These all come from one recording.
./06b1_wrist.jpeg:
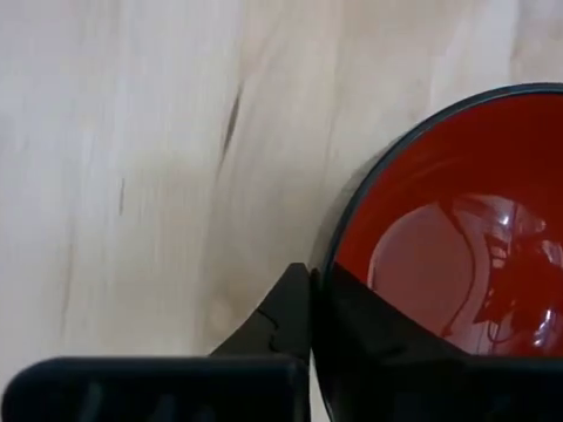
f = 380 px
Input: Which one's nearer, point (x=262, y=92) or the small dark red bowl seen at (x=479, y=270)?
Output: The small dark red bowl seen at (x=479, y=270).
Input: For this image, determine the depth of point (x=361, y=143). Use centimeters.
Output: About 17.6cm.
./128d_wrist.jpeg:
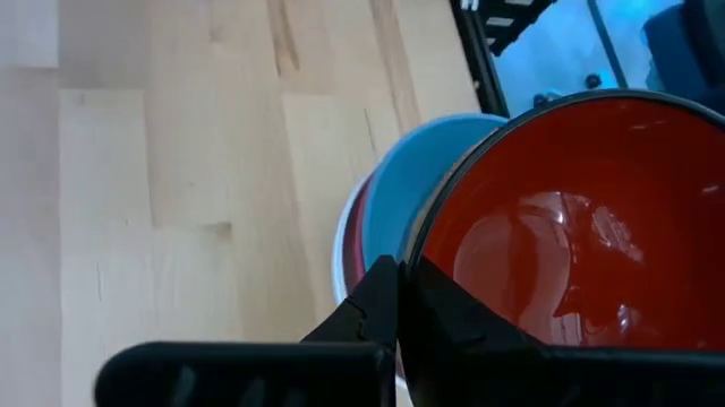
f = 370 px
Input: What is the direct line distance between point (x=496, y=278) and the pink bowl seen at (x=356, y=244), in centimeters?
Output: About 7.1cm.
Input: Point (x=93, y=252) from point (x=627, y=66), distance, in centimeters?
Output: About 219.4cm.
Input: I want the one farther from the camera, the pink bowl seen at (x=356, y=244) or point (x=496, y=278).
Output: The pink bowl seen at (x=356, y=244).
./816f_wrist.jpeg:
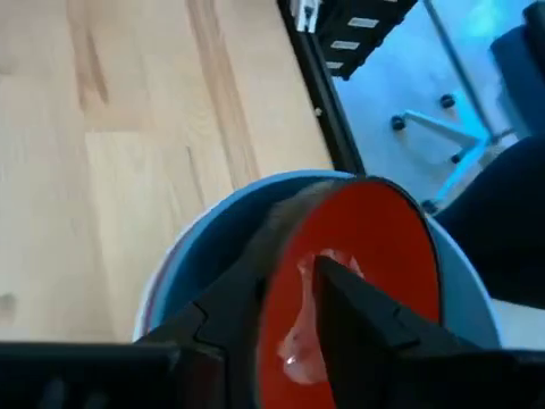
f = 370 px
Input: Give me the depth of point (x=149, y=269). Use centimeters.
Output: About 22.6cm.
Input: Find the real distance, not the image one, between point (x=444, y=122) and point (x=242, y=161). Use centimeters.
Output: About 145.7cm.
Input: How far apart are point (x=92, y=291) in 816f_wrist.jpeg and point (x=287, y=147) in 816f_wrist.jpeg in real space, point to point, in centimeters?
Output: About 18.3cm.
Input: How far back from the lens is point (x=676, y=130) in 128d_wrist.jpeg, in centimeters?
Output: About 11.4cm.
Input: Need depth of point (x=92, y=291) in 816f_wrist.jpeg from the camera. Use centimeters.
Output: About 20.9cm.
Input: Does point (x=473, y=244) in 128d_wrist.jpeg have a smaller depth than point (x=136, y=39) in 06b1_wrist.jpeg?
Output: Yes.
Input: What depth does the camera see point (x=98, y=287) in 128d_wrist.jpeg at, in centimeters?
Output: About 21.6cm.
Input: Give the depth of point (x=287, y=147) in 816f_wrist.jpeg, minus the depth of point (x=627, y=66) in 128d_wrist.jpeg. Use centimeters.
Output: -143.1cm.
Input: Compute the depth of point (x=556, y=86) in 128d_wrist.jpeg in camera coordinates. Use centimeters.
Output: About 154.8cm.
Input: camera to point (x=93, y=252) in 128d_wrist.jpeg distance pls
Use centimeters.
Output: About 21.9cm.
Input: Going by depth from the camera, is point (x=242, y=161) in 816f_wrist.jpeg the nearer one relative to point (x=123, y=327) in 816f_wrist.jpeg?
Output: No.
